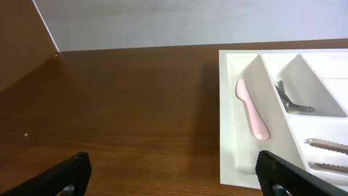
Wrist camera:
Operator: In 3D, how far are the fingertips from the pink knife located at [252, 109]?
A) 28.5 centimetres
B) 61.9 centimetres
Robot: A
